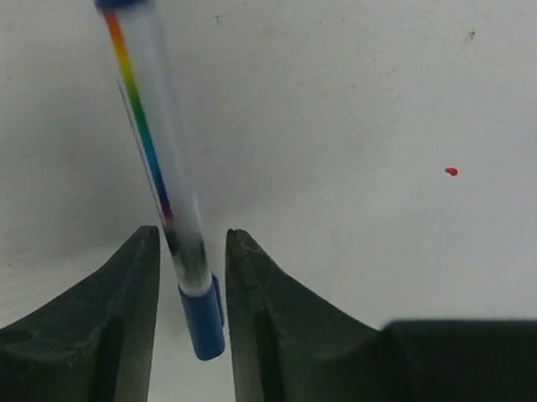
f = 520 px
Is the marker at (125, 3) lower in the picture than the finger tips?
no
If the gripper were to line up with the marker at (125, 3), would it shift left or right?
left
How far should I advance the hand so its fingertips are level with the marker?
1.2 inches
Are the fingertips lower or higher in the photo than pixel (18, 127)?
lower
